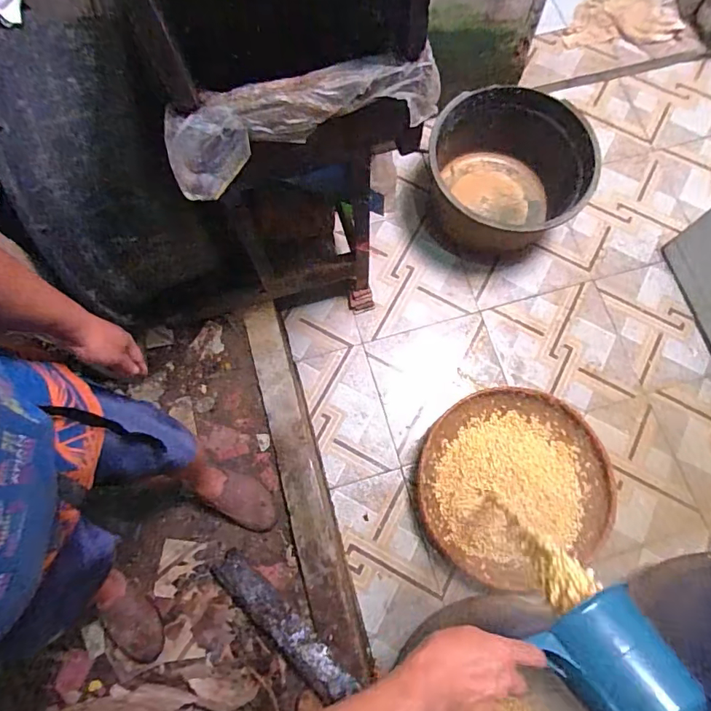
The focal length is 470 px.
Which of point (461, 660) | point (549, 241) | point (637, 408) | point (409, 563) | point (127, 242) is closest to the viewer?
point (461, 660)

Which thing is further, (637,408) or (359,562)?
(637,408)

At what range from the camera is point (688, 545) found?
1.410m

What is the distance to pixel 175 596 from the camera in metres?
1.186

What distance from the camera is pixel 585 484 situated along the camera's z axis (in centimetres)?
138.9

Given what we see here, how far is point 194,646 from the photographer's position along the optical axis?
115.4 cm

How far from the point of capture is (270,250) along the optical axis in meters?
1.214

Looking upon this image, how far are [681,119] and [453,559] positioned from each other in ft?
5.779

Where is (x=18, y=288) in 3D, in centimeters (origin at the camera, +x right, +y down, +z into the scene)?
(-34.2, -6.8, 48.2)

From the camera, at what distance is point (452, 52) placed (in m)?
1.535

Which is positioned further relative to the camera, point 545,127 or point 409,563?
point 545,127

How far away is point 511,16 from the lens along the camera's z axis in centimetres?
139.9

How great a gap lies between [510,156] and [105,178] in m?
1.333

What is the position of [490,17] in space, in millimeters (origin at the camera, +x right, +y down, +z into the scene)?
(399, -996, 1398)

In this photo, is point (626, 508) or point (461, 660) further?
point (626, 508)

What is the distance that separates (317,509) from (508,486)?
529 millimetres

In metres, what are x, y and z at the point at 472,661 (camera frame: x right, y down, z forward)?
(0.111, 0.291, 0.450)

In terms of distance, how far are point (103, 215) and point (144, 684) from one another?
1.062 m

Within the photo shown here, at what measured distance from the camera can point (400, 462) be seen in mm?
1405

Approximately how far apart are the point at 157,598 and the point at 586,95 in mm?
2123

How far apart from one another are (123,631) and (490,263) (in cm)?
148.1

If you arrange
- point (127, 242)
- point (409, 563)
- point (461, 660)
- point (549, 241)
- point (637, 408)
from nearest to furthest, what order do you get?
1. point (461, 660)
2. point (127, 242)
3. point (409, 563)
4. point (637, 408)
5. point (549, 241)

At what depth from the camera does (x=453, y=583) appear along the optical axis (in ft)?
4.208
